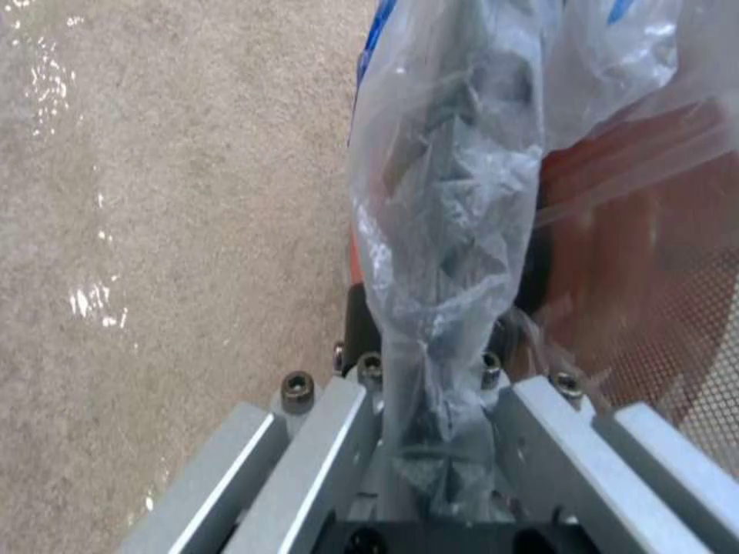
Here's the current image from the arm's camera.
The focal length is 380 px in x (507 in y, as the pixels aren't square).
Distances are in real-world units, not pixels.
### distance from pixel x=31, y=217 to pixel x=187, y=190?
It's about 12.4 centimeters.

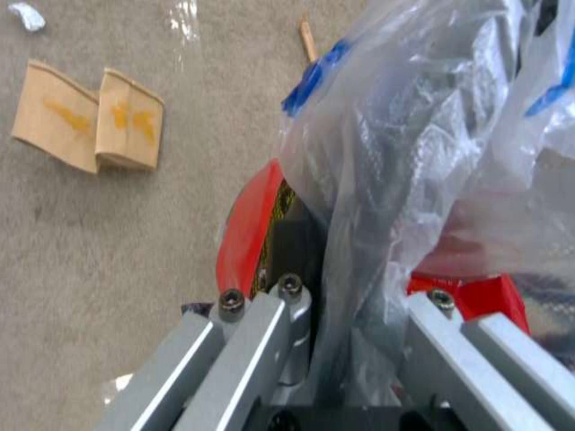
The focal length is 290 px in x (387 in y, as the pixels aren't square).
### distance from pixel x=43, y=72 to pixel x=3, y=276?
It's about 18.9 centimeters.

